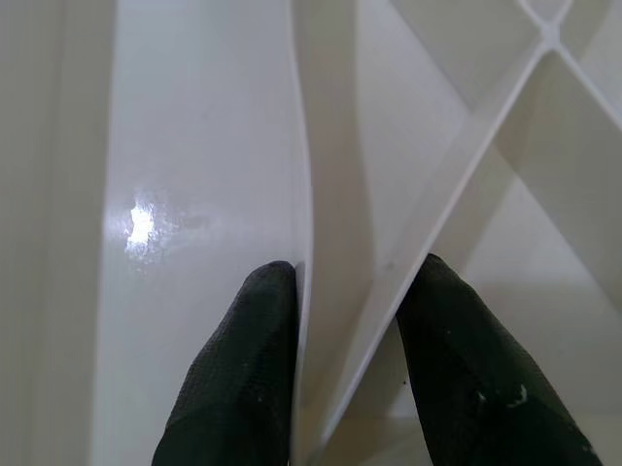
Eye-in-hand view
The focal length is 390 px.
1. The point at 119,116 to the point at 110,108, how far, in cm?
1.2 cm
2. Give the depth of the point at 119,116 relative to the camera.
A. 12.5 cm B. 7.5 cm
A.
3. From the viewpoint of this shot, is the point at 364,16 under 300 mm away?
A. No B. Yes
B.
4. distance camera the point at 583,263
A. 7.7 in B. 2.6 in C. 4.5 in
C.
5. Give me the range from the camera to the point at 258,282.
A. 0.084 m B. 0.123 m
A.
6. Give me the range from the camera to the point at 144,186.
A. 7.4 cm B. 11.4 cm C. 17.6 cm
B.
